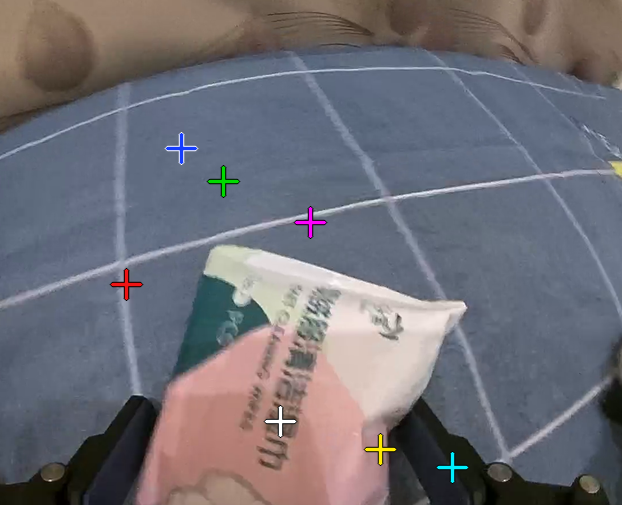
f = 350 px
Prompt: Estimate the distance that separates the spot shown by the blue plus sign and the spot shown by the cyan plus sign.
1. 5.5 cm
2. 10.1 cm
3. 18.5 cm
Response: 3

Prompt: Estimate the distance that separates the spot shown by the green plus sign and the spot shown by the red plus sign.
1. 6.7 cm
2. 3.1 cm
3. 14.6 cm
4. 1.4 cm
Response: 1

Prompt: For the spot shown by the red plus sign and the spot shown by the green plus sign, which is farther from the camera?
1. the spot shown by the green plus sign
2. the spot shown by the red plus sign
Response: 1

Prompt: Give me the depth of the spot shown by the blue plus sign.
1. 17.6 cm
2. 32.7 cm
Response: 1

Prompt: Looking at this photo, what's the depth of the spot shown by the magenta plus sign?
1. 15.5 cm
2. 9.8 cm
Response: 1

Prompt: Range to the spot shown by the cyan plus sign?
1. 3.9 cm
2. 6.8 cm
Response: 2

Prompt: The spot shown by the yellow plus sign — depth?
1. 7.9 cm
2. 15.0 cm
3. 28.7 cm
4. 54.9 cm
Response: 1

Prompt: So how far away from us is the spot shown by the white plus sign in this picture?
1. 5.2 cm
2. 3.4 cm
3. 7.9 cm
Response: 3

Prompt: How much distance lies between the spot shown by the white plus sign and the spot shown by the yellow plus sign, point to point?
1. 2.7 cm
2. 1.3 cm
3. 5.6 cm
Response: 1

